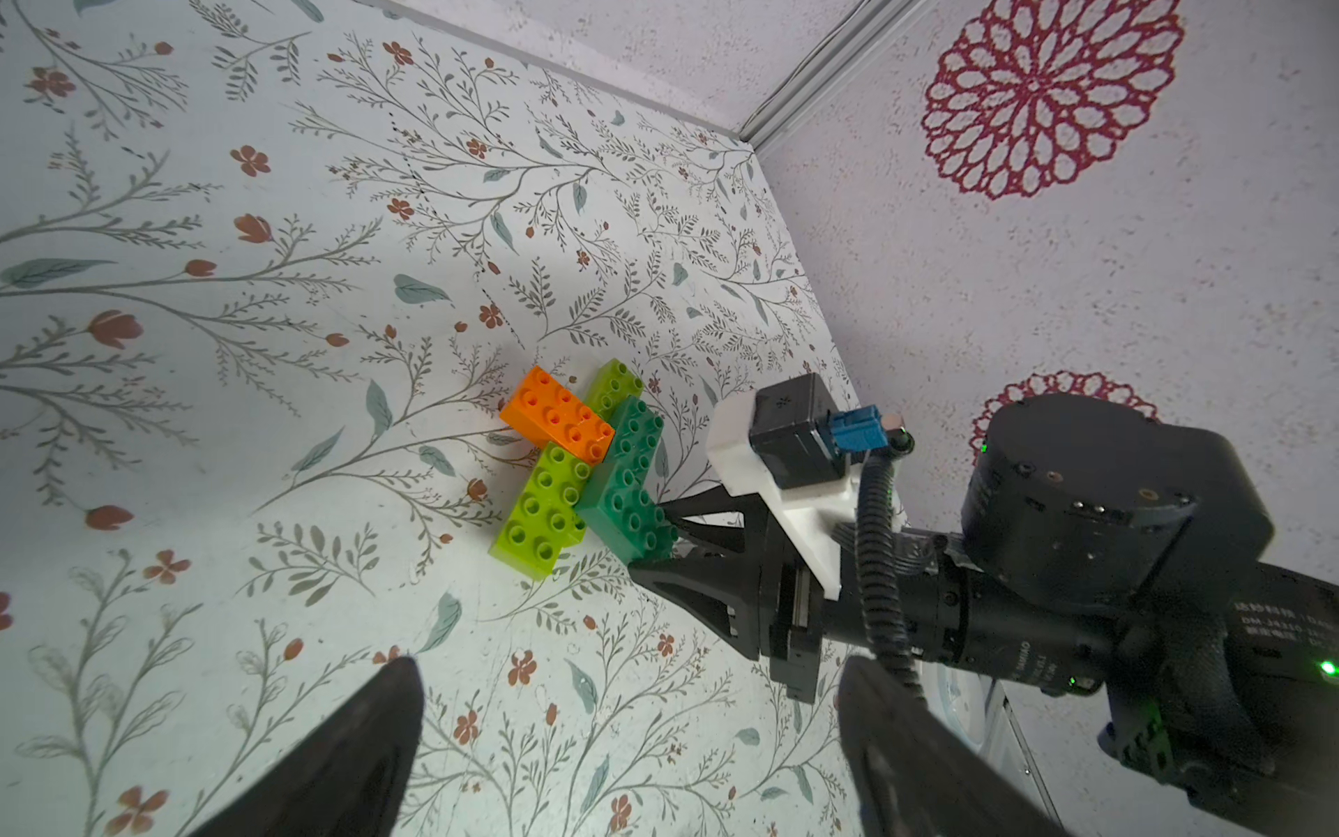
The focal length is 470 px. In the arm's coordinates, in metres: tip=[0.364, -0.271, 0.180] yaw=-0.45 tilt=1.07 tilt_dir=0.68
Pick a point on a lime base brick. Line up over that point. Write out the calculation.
Lime base brick: at (546, 527)
Going straight down, the gripper lands at: (409, 666)
Offset right in the picture ≈ 0.053 m
Offset up in the picture ≈ 0.063 m
Picture right, in the arm's axes = (cos(yaw), sin(yaw)) = (cos(-0.45), sin(-0.45)) = (0.900, -0.435)
Picture up, in the arm's axes = (-sin(yaw), cos(yaw)) = (0.435, 0.900)
Move = offset right * picture right + offset up * picture up = 0.053 * (0.900, -0.435) + 0.063 * (0.435, 0.900) = (0.075, 0.034) m
Goal = tip + move = (0.364, -0.271) + (0.075, 0.034) = (0.439, -0.237) m
Distance to move = sqrt(0.075^2 + 0.034^2) = 0.082 m
Lined up before moving (within 0.02 m)? 0.082 >= 0.02, so no
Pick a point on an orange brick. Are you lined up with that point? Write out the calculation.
Orange brick: at (546, 413)
Going straight down, the gripper lands at: (409, 666)
Offset right in the picture ≈ 0.044 m
Offset up in the picture ≈ 0.125 m
Picture right, in the arm's axes = (cos(yaw), sin(yaw)) = (cos(-0.45), sin(-0.45)) = (0.900, -0.435)
Picture up, in the arm's axes = (-sin(yaw), cos(yaw)) = (0.435, 0.900)
Move = offset right * picture right + offset up * picture up = 0.044 * (0.900, -0.435) + 0.125 * (0.435, 0.900) = (0.094, 0.093) m
Goal = tip + move = (0.364, -0.271) + (0.094, 0.093) = (0.458, -0.178) m
Distance to move = sqrt(0.094^2 + 0.093^2) = 0.132 m
Lined up (within 0.02 m)? 0.132 >= 0.02, so no
